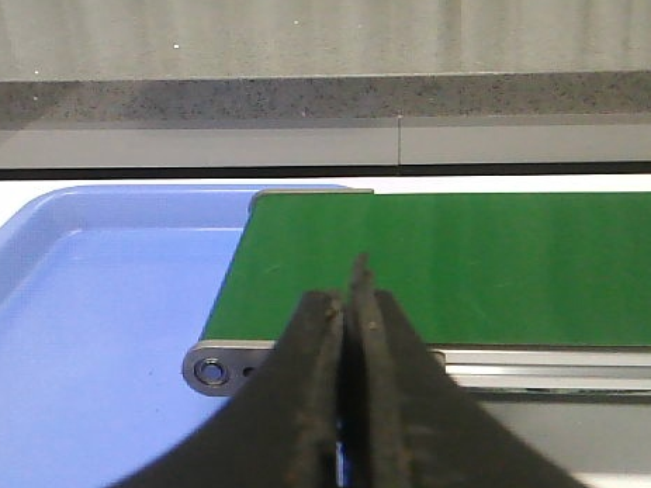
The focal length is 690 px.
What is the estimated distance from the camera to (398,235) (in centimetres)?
39.2

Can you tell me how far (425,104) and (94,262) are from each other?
294 millimetres

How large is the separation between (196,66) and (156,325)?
10.86 inches

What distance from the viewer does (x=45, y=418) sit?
1.223ft

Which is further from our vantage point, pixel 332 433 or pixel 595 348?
pixel 595 348

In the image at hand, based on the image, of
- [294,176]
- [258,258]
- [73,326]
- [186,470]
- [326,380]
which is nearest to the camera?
[186,470]

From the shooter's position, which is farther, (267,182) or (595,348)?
(267,182)

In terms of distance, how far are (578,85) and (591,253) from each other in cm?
25.1

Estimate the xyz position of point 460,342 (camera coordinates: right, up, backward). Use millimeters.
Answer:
(59, -43, -306)

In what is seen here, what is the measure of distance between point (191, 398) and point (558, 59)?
0.424 m

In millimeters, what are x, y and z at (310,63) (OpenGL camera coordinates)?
(-14, 162, -611)

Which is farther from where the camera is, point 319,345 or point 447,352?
point 447,352

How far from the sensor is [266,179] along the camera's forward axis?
0.636m

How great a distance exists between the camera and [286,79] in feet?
1.901

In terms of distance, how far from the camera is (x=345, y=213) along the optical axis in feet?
1.371

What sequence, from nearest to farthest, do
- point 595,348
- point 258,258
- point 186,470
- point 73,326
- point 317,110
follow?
point 186,470
point 595,348
point 258,258
point 73,326
point 317,110

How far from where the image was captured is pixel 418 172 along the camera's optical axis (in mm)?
627

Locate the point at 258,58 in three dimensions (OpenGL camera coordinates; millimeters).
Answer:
(-64, 174, -638)

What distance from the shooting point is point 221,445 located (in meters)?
0.075

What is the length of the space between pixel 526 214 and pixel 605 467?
141 millimetres

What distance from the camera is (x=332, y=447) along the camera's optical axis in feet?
0.282

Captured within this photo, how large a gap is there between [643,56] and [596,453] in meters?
0.388

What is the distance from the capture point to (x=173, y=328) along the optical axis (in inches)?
17.07
